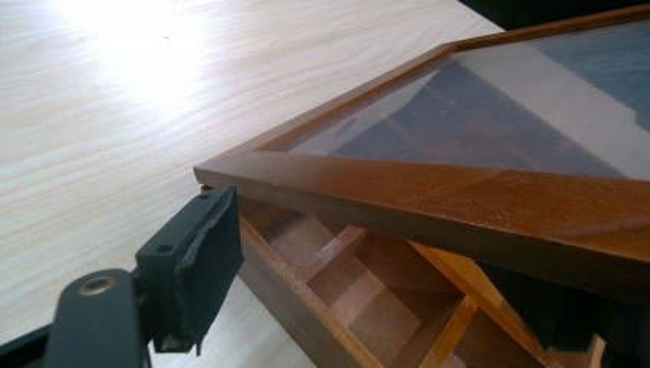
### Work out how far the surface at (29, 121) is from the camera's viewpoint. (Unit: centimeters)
The depth is 22.1 cm.

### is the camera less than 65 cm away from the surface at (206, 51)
yep

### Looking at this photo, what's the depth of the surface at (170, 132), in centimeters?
24.5 cm from the camera.

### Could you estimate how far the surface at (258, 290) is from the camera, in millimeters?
It's 182 mm away.

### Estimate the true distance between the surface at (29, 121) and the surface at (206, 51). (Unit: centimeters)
15.0 cm or so.

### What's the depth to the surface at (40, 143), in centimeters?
Approximately 21.4 cm.

